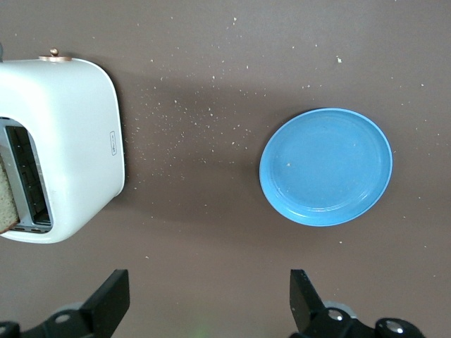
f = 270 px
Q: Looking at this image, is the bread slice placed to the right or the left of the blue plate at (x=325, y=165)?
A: left
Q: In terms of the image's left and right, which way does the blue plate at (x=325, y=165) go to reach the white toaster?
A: left
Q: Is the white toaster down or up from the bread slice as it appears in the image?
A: up
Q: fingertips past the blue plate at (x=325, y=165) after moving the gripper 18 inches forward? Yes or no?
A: yes
